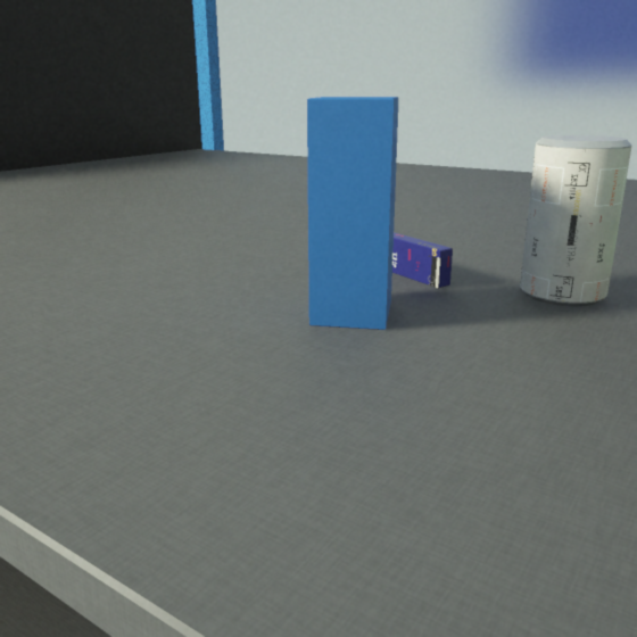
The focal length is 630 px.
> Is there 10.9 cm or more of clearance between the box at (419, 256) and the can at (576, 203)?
No.
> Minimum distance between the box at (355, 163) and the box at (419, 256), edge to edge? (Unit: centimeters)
5.5
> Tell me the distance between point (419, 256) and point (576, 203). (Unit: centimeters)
13.3
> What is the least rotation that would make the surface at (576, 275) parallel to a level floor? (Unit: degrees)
90
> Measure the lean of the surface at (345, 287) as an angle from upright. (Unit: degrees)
0
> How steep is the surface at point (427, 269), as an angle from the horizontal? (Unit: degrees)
90
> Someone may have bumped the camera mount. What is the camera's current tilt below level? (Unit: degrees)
20
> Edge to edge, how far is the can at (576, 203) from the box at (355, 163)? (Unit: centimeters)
10.8
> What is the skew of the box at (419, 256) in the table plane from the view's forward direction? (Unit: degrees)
35
